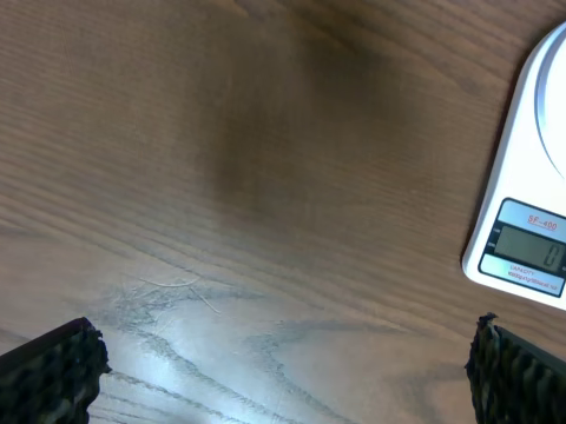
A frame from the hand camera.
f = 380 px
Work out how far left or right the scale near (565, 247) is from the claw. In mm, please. 193 mm right.
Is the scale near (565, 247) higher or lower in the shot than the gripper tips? Higher.
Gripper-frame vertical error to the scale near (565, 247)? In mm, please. 67 mm down.
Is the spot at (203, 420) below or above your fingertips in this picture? Below.
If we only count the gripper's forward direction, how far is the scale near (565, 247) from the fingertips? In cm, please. Approx. 15.7 cm.
